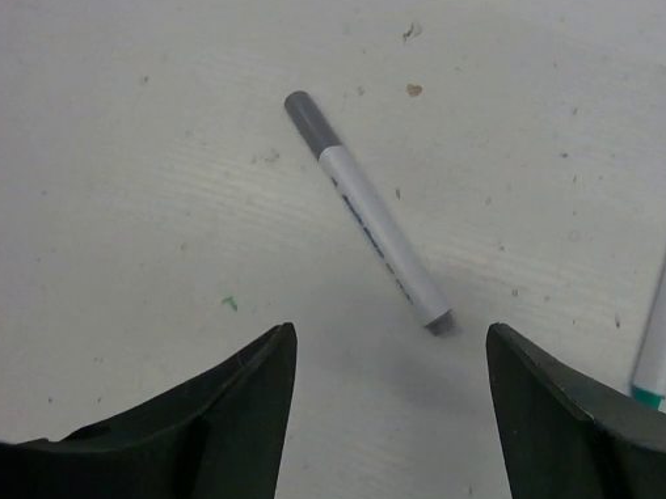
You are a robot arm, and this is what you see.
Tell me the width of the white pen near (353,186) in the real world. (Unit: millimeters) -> 14
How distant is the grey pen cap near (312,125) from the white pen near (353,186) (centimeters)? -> 3.3
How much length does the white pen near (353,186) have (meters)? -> 0.123
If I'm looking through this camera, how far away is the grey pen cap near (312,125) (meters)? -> 0.226
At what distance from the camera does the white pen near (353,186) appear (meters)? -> 0.226
